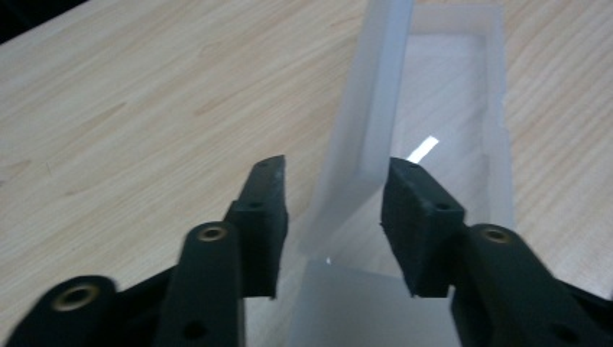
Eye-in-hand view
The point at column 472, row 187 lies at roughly 14.6 centimeters from the camera.
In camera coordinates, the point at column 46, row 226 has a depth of 17.8 centimeters.
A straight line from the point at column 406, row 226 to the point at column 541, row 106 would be 13.4 centimeters long.
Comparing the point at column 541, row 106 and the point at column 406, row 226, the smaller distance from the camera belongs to the point at column 406, row 226.
